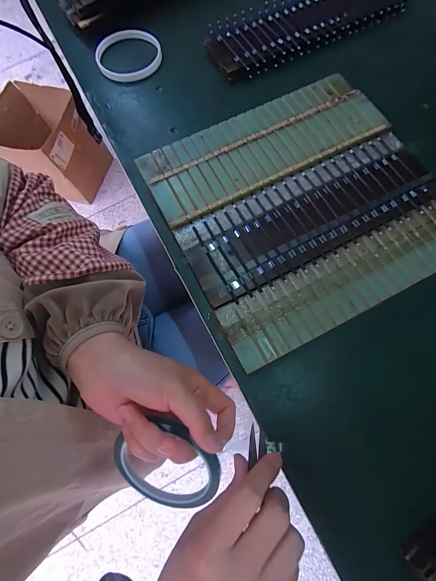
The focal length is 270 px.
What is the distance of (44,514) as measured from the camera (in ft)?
0.732

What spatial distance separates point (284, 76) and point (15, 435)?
17.55 inches

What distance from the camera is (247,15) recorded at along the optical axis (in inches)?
14.87

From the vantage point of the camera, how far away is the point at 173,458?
0.201 m

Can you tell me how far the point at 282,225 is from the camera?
28.2 centimetres

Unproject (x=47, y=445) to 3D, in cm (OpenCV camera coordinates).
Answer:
(-12.5, 11.6, 20.0)

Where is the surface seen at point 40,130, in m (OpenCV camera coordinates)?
(-0.708, -0.635, 1.147)

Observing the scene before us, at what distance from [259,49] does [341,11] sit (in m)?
0.122

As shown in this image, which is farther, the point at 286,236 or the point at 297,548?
the point at 286,236

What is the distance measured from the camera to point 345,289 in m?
0.255

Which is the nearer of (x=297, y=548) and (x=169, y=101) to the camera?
(x=297, y=548)

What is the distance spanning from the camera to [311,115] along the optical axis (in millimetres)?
319

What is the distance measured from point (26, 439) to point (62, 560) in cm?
99.6

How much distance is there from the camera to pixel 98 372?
207 mm

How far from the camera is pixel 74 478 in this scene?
22.1cm

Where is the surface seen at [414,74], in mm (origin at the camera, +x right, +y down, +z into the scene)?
(249, -272, 355)

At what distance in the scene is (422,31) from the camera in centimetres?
35.7

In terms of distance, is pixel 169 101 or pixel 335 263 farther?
pixel 169 101

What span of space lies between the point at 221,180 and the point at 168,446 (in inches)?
10.05

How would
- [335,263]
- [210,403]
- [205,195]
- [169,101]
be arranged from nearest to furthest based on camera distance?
1. [210,403]
2. [335,263]
3. [205,195]
4. [169,101]

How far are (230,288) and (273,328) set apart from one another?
0.055 metres

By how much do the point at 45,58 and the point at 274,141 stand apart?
5.329ft

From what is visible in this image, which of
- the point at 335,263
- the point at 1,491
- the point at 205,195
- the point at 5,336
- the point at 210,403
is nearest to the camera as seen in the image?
the point at 1,491
